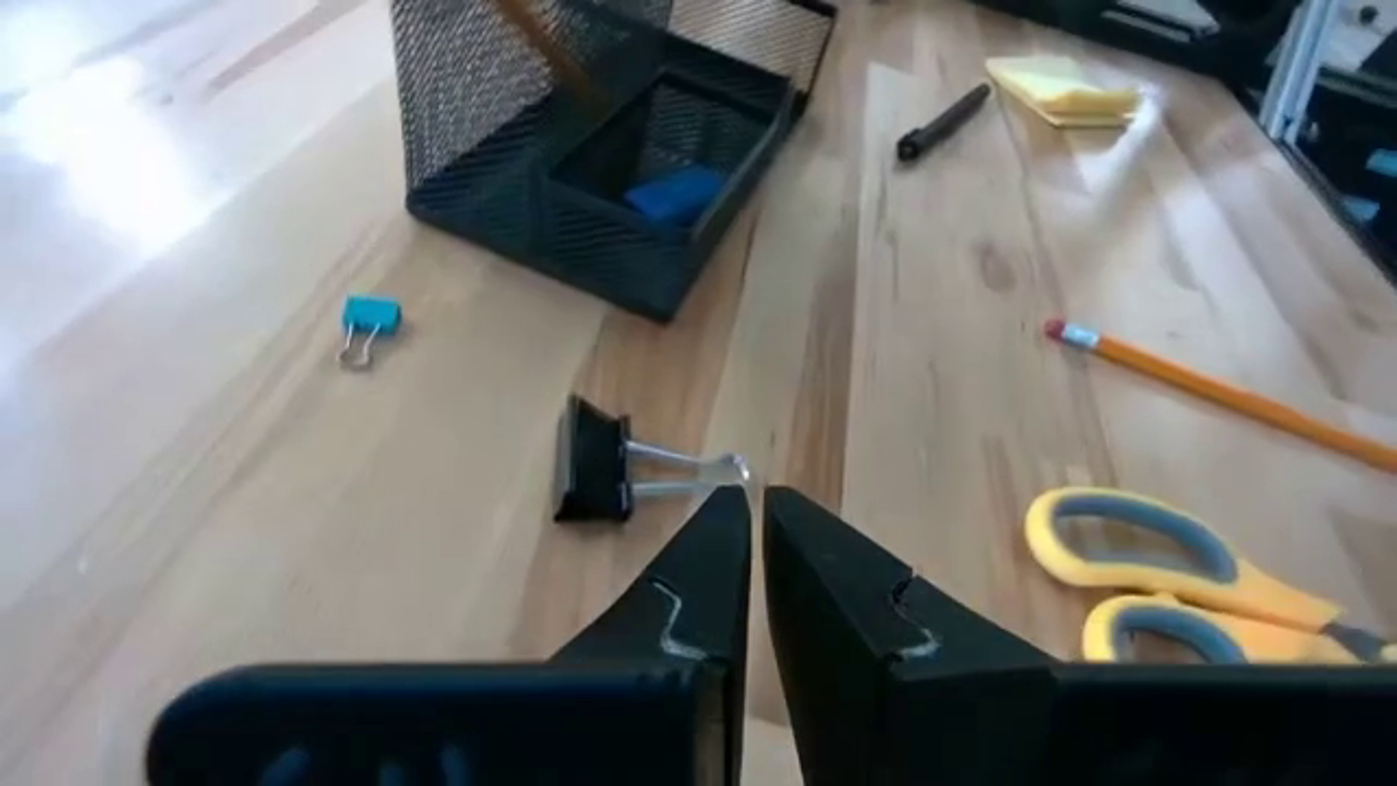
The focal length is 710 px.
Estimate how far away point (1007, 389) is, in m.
0.273
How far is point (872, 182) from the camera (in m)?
0.353
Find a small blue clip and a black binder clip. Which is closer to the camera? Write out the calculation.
Small blue clip: pixel (372, 317), depth ≈ 22.1 cm
Black binder clip: pixel (594, 490), depth ≈ 19.4 cm
Depths: 19.4 < 22.1
Closer to the camera: black binder clip
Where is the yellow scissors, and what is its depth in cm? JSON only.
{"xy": [1262, 623], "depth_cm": 21.4}
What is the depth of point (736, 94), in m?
0.338
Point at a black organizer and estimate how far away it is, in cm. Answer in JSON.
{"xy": [725, 77], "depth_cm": 34.0}
